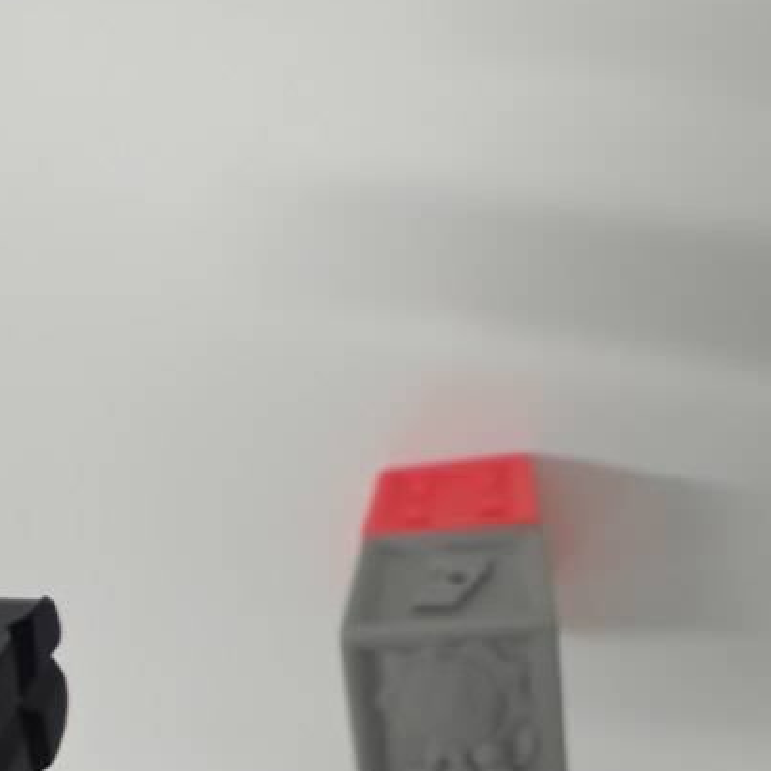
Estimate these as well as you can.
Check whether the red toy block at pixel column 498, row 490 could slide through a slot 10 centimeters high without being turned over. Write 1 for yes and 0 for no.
1

